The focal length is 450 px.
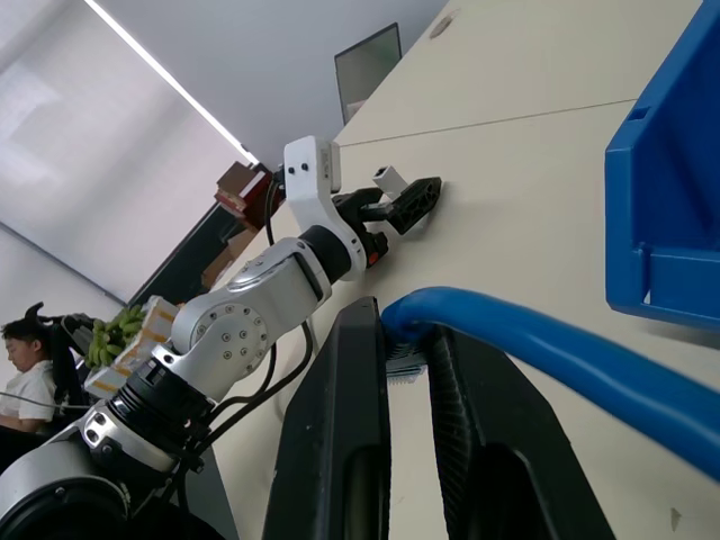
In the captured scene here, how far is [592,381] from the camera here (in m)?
0.051

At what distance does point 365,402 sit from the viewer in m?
0.063

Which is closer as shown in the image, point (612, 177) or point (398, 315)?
point (398, 315)

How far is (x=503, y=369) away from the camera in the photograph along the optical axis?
0.229 feet

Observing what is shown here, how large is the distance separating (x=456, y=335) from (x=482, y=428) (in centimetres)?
1.8

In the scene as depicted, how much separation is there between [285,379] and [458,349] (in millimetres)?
330

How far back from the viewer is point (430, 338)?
0.082m

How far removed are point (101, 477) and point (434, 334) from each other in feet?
0.890

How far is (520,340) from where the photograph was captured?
0.189ft

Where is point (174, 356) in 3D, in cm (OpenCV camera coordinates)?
(-11.6, 5.6, 28.3)

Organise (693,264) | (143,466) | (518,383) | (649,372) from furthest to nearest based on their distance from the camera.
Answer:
(143,466)
(693,264)
(518,383)
(649,372)

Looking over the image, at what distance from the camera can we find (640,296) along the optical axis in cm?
14.7

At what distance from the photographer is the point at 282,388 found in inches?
15.06

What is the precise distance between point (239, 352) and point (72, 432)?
0.397 feet

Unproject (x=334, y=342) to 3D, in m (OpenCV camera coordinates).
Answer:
(-0.004, 0.012, 0.076)

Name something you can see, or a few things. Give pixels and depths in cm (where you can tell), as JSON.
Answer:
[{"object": "coupler", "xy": [389, 177], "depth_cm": 41.9}, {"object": "person", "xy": [21, 360]}]

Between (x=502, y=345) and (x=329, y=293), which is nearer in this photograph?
(x=502, y=345)

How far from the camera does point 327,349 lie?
76 mm
